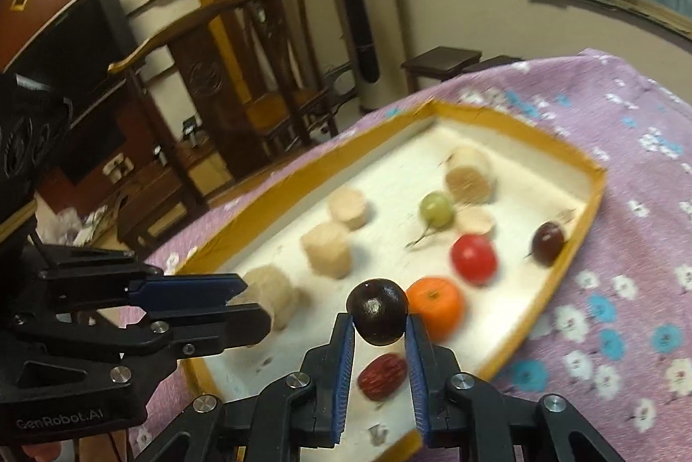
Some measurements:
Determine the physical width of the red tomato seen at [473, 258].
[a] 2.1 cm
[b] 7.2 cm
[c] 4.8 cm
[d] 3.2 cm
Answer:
d
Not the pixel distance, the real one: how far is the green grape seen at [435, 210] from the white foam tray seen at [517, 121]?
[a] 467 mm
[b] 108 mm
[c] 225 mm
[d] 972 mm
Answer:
b
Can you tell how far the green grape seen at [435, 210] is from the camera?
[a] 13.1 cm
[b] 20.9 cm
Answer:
b
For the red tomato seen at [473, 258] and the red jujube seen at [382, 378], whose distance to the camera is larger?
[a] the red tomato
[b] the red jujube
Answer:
a
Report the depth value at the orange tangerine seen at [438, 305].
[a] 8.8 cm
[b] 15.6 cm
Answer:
b
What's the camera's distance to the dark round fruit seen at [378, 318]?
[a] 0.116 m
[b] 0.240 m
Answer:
a
